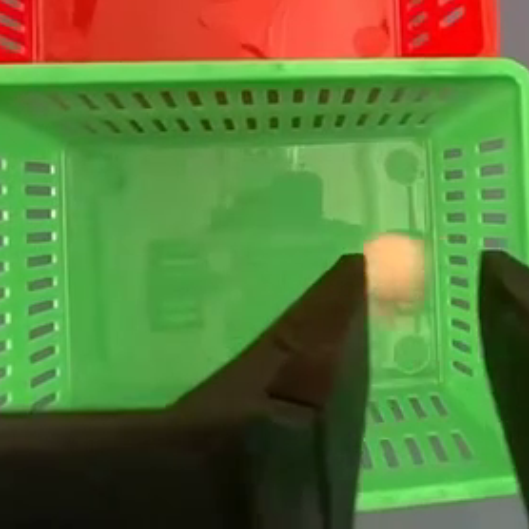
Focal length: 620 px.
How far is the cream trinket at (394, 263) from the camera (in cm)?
20.9
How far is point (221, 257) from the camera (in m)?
0.206
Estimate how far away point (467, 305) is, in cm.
19.7
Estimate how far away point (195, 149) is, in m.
0.207
